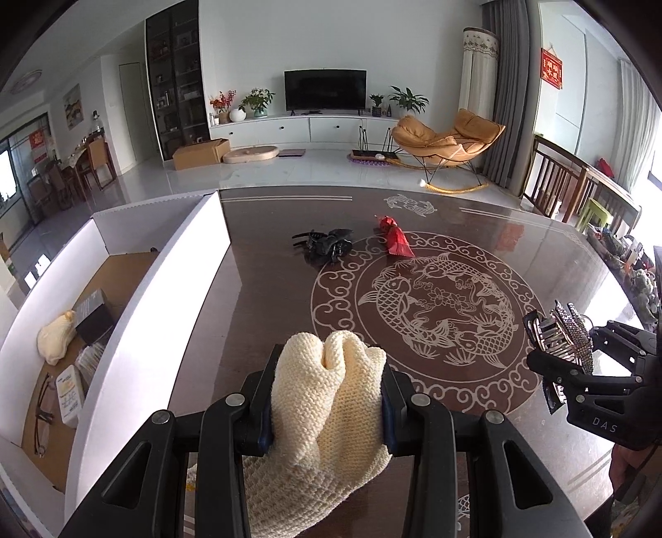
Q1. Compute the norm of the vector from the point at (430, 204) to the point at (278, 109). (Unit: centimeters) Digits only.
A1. 263.9

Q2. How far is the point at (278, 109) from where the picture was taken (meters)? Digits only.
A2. 2.314

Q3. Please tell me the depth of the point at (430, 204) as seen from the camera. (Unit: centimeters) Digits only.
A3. 51.1

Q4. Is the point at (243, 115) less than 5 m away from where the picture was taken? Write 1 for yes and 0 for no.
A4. 1

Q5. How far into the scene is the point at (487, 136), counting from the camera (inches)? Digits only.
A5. 56.1

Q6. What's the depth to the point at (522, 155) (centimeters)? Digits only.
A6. 157.2

